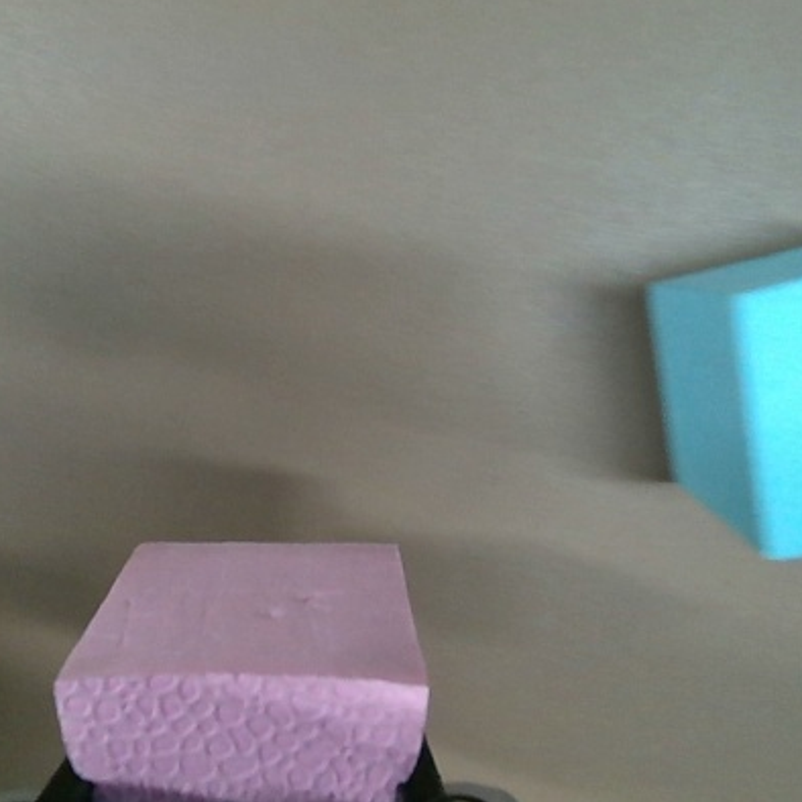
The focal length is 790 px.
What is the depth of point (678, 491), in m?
0.227
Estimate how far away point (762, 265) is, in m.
0.197
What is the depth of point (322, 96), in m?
0.217
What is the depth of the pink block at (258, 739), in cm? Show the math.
Actual size ~ 5.4 cm
Opposite edges: (64, 739), (420, 739)
Size in pixels = 420 - 64 = 356 px
Depth = focal length * actual size / size in pixels = 790 * 5.4 / 356 = 12.0 cm
